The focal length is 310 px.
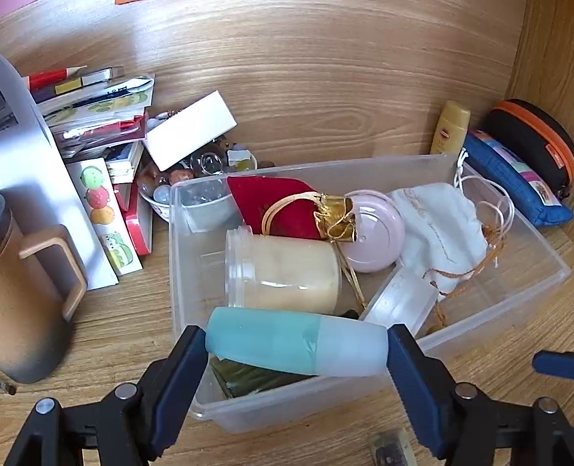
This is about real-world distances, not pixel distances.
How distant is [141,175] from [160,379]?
200 millimetres

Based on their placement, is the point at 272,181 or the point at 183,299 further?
the point at 272,181

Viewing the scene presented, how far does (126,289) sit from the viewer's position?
230mm

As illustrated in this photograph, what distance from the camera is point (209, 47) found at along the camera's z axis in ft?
0.81

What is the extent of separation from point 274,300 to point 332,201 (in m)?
0.07

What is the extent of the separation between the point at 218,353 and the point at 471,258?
0.20 m

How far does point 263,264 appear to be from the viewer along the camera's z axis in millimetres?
170

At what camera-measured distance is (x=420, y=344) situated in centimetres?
12.1

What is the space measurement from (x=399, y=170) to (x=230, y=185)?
0.482 feet

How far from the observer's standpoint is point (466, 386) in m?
0.07

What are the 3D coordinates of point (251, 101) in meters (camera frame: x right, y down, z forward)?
(-0.037, -0.136, 0.295)

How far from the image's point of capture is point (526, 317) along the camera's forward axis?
0.21m

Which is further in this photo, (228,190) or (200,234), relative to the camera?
(200,234)

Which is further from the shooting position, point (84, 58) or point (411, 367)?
point (84, 58)

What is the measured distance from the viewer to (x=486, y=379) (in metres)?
0.17

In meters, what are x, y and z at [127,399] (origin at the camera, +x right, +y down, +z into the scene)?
(-0.045, 0.045, 0.067)

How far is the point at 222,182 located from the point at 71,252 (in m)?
0.12

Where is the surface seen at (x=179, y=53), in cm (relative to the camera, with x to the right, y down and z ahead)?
(-10.1, -16.9, 24.0)

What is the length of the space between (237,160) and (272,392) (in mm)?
205

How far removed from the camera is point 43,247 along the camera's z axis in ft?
0.46

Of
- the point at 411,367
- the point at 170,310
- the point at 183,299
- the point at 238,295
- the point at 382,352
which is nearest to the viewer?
the point at 411,367

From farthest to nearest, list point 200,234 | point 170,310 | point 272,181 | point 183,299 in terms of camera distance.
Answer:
point 200,234 → point 170,310 → point 272,181 → point 183,299

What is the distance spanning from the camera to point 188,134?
0.734 ft
